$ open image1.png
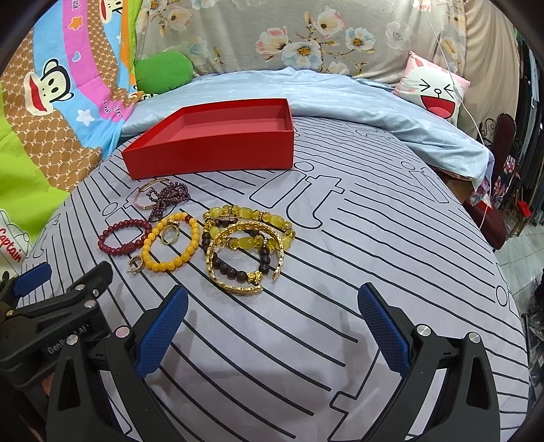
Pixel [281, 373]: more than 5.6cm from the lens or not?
Yep.
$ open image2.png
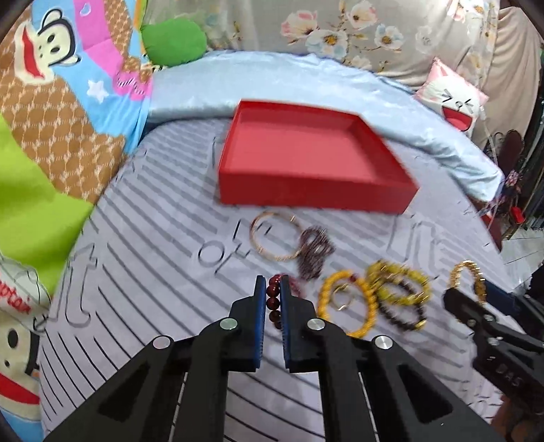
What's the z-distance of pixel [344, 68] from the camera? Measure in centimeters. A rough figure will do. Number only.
83
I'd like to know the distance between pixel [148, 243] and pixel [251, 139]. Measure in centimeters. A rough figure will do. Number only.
24
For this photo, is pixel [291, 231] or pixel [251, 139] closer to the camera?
pixel [291, 231]
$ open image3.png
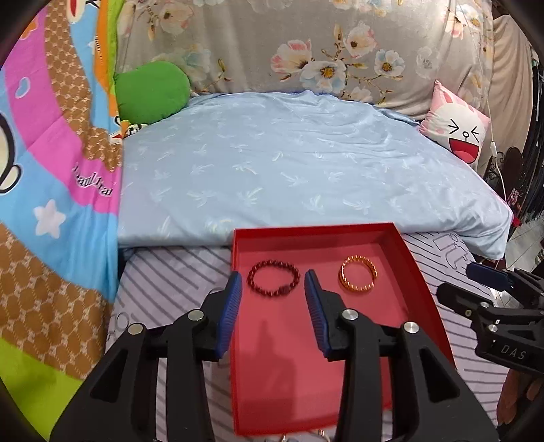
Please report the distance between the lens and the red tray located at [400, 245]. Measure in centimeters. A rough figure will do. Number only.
26
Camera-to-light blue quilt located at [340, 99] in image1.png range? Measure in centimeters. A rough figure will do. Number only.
49
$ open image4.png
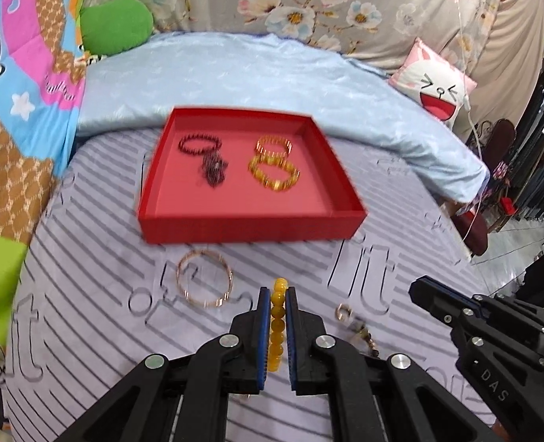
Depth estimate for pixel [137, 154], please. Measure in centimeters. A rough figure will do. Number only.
33
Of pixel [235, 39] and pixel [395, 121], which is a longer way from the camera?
pixel [235, 39]
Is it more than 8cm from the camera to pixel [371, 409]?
Nope.
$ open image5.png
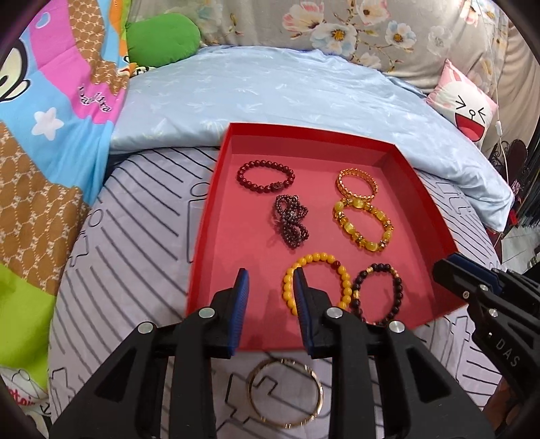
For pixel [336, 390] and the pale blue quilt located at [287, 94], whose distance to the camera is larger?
pale blue quilt located at [287, 94]
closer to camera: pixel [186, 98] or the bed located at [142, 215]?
bed located at [142, 215]
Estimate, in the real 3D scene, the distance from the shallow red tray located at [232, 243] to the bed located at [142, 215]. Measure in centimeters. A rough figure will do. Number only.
11
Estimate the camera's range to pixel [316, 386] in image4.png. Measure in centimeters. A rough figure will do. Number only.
6
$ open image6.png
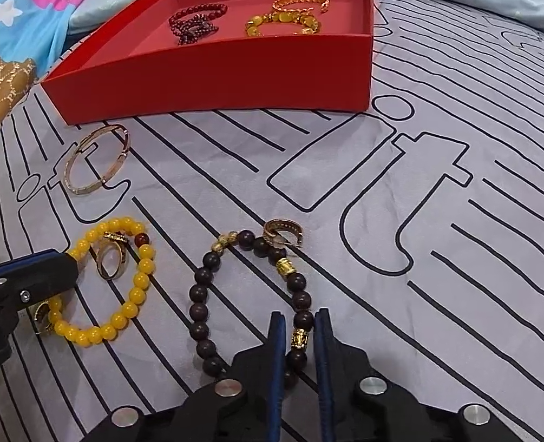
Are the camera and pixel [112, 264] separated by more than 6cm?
Yep.
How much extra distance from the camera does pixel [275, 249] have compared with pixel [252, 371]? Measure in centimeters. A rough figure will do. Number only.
6
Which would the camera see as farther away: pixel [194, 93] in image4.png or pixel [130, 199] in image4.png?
pixel [194, 93] in image4.png
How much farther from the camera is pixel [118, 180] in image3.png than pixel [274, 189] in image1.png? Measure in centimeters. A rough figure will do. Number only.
10
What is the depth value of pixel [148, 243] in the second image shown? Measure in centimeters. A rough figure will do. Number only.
20
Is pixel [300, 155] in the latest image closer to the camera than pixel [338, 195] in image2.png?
Yep.
